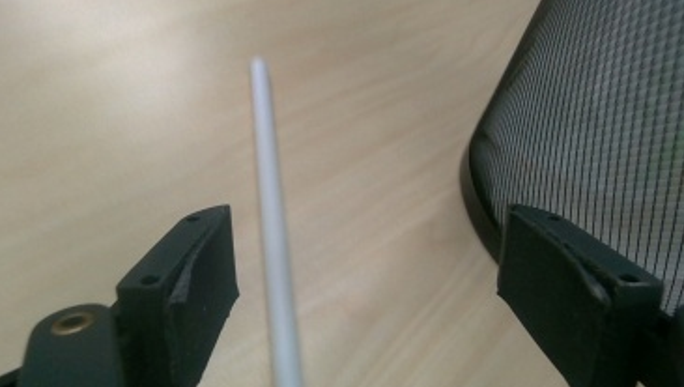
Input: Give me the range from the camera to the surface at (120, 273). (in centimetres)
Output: Roughly 18.9 centimetres.
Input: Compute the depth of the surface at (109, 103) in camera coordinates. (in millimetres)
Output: That's 254 millimetres.
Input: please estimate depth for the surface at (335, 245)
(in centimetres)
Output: 22.5 centimetres from the camera.
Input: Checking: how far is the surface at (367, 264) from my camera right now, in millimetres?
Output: Roughly 221 millimetres from the viewpoint.
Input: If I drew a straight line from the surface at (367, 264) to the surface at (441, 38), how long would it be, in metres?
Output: About 0.262 metres apart.
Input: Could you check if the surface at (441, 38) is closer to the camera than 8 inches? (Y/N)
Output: N
